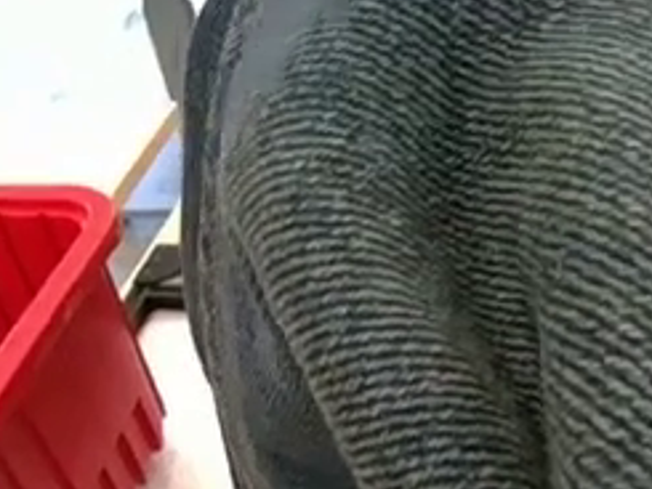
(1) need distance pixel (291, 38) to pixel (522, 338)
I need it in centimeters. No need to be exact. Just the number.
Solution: 4
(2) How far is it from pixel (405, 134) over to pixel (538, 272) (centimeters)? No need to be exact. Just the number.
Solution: 2
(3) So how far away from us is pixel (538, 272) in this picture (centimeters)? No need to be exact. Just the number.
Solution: 7
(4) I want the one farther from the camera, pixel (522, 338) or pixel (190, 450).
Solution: pixel (190, 450)
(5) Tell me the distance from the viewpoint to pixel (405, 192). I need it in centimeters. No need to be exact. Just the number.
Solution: 8
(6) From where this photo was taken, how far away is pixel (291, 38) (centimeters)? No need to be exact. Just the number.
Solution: 9
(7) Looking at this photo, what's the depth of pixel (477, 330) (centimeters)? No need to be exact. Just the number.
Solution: 8
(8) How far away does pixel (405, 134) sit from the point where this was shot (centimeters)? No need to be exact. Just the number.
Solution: 8
